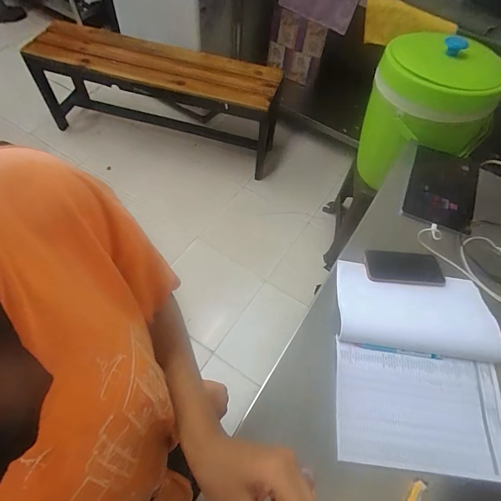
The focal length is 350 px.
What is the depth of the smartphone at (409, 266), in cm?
75.2
